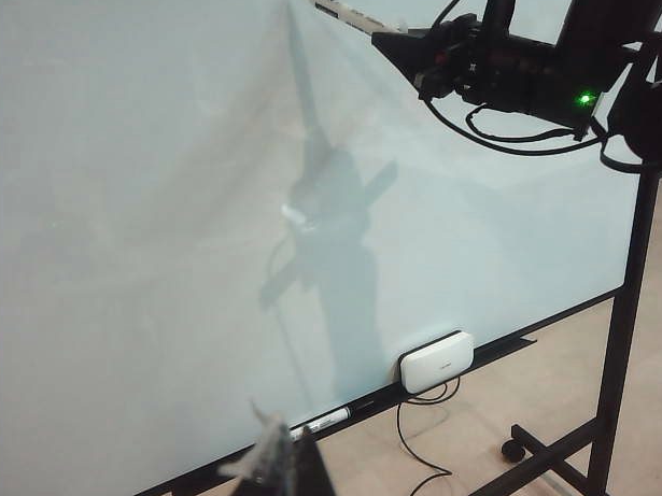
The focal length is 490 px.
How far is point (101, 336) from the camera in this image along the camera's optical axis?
0.517 m

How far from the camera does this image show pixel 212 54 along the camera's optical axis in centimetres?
48.4

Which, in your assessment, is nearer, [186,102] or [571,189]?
[186,102]

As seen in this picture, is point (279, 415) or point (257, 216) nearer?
point (257, 216)

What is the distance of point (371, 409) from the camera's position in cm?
70.5

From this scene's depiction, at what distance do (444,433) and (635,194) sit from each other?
0.954 meters

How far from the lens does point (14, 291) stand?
46.7cm

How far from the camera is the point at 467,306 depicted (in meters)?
0.762

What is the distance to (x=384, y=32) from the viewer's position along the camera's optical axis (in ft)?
1.446

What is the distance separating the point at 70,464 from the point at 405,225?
483 mm

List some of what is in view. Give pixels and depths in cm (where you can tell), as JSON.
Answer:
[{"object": "whiteboard", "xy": [127, 203], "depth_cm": 49.0}, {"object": "white eraser", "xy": [437, 360], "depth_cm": 72.8}, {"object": "marker pen", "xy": [336, 10], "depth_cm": 47.6}, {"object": "black cable", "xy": [417, 457]}]

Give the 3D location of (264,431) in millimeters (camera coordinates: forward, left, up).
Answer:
(641, 87, -240)

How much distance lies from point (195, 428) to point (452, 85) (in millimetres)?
486

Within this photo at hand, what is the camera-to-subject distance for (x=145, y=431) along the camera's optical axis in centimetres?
57.2

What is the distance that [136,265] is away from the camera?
51.1 cm

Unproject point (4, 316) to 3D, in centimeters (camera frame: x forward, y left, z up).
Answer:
(47.0, 30.8, -6.5)

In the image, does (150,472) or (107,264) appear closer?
(107,264)

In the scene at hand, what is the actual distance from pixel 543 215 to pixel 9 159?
0.712 meters
